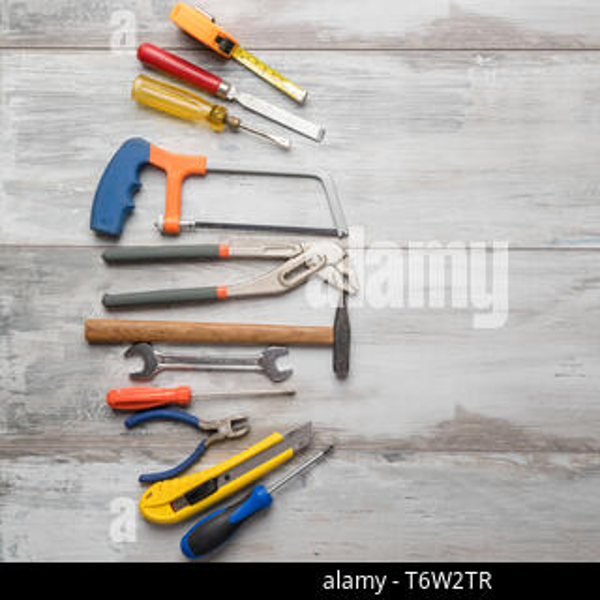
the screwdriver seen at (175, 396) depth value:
1091 mm.
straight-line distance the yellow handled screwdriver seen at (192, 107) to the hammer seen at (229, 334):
229 mm.
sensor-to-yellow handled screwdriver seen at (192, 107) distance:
1107 mm.
